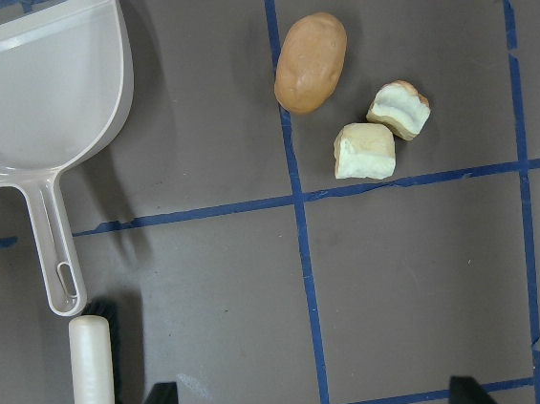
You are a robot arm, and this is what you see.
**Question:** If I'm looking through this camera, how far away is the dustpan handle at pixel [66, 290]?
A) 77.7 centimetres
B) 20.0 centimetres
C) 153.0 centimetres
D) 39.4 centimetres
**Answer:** D

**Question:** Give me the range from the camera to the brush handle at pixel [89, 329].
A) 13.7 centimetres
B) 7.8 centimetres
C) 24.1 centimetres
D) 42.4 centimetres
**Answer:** D

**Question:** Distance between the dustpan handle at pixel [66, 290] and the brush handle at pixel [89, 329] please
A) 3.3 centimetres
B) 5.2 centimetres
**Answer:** B

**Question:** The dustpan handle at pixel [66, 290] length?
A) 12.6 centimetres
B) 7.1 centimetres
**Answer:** A

